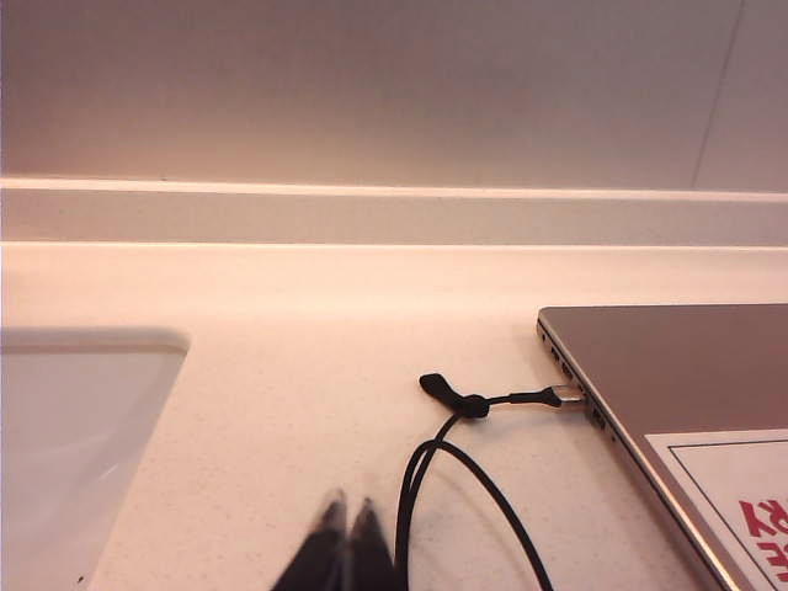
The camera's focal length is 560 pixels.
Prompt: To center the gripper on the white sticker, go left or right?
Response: Right

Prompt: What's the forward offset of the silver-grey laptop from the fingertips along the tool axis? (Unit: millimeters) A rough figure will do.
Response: ~182 millimeters

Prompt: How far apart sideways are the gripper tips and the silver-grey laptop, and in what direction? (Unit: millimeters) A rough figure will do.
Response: 159 millimeters right

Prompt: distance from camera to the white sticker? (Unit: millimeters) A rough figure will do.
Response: ~244 millimeters

